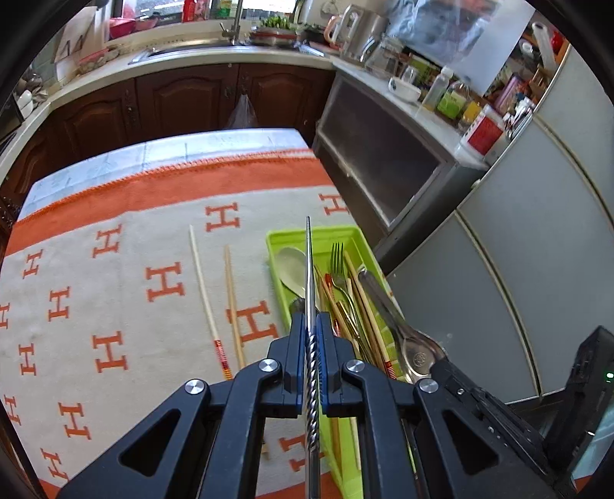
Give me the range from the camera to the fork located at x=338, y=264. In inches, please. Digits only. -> 11.6
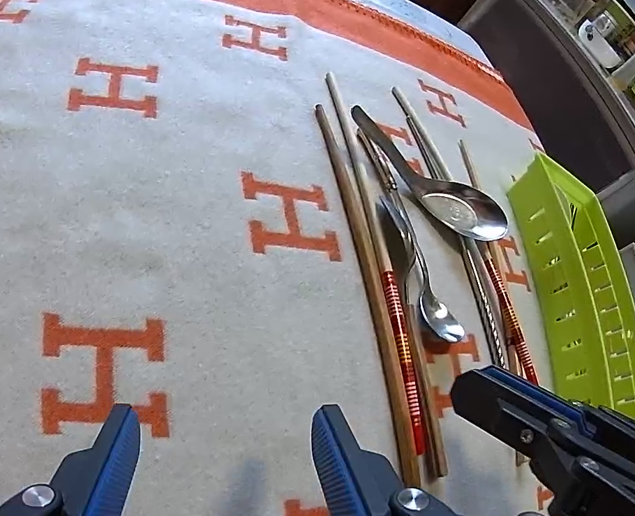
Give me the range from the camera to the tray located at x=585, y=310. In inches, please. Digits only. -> 10.0
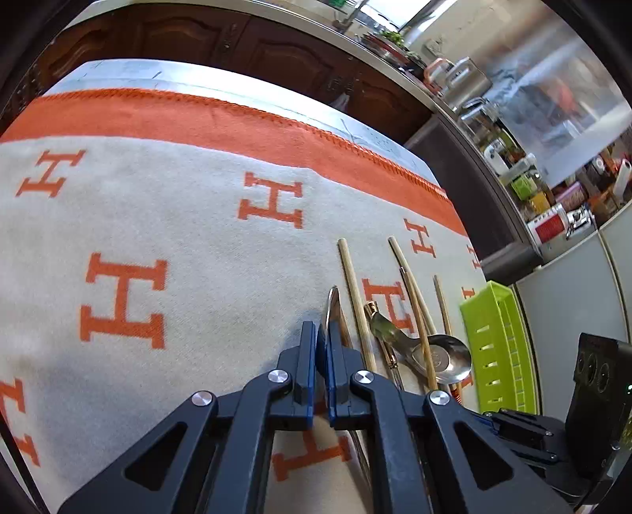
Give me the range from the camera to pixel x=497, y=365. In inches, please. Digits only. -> 7.2
